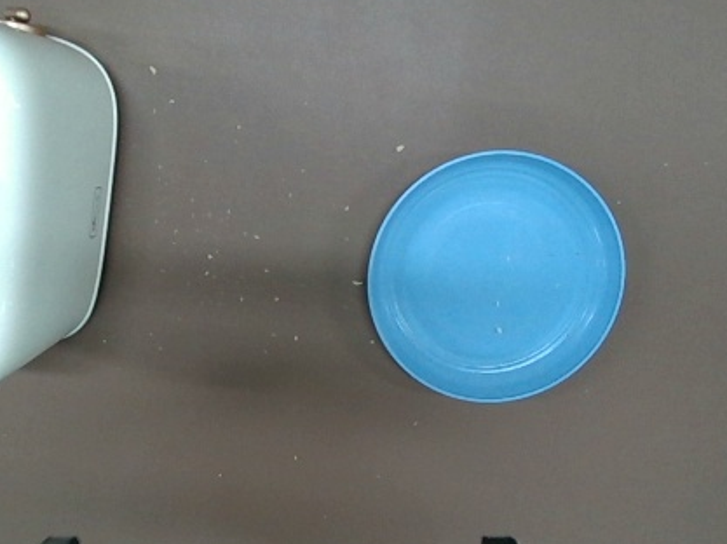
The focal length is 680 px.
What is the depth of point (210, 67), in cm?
50.7
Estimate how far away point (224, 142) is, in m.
0.520
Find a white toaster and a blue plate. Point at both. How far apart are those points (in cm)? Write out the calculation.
White toaster: at (25, 150), depth ≈ 37.4 cm
Blue plate: at (497, 276), depth ≈ 53.8 cm
Offset in the image plane ≈ 31.0 cm
Depth offset = 53.8 - 37.4 = 16.4 cm
Straight-line distance = sqrt(offset in the image plane^2 + depth offset^2) = sqrt(31.0^2 + 16.4^2) = 35.1 cm
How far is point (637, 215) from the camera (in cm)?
53.0
